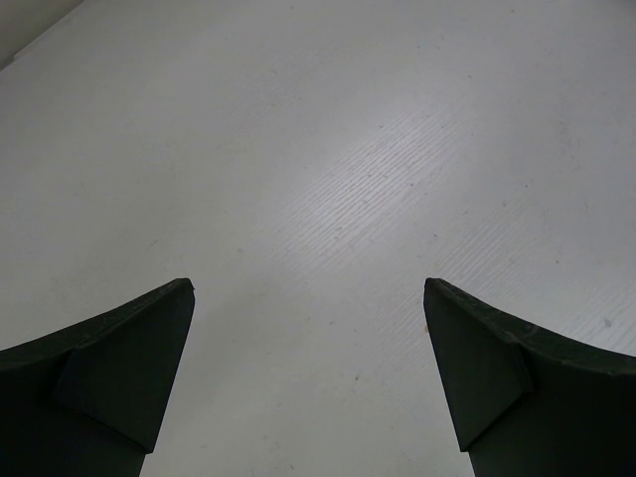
Where along the depth axis is the point at 19,75, counting from the camera? Answer in a sentence.

The camera is 409 mm from the point at 19,75.

Where along the depth axis is the point at 239,24, counting from the camera? Answer in a sentence.

The camera is 403 mm from the point at 239,24.

Where along the depth axis is the point at 400,419, counting from the camera? Answer in a sentence.

The camera is 305 mm from the point at 400,419.

Where along the depth axis is the point at 218,436, counting from the camera? Answer in a sentence.

The camera is 312 mm from the point at 218,436.

Where along the depth axis is the point at 65,96, counting from the camera? Answer in a sentence.

The camera is 398 mm from the point at 65,96.

Where along the depth axis is the point at 487,425, counting from the camera? Answer in a sentence.

The camera is 94 mm from the point at 487,425.

